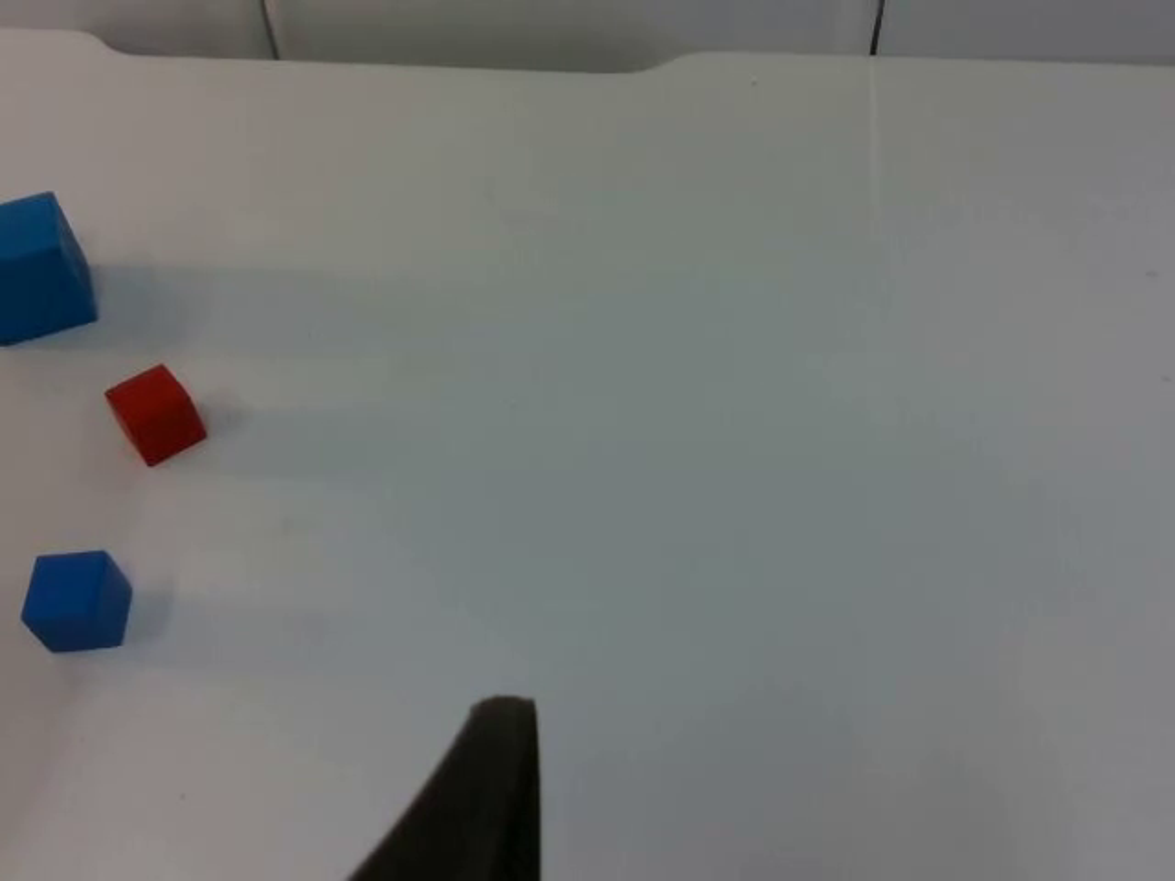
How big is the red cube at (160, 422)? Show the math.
Real span ≈ 3.8 cm
Edge pixels: (137, 376), (175, 452)
Span in pixels = √((175 − 137)² + (452 − 376)²) = 85 px
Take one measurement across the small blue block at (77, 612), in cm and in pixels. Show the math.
Real span ≈ 3.9 cm
Edge pixels: (77, 553), (77, 650)
Span in pixels = 650 − 553 = 97 px
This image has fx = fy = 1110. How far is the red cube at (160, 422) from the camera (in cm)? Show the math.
Distance from the camera = focal length × real span / span in pixels = 1110 × 3.8 / 85 = 49.6 cm
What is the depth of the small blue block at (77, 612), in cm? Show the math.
Distance from the camera = focal length × real span / span in pixels = 1110 × 3.9 / 97 = 44.6 cm
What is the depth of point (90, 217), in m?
0.639
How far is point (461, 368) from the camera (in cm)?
55.0
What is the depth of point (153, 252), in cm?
61.7
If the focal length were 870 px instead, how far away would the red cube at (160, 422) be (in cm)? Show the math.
Distance from the camera = focal length × real span / span in pixels = 870 × 3.8 / 85 = 38.9 cm
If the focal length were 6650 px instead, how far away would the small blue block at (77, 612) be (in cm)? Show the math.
Distance from the camera = focal length × real span / span in pixels = 6650 × 3.9 / 97 = 267.4 cm
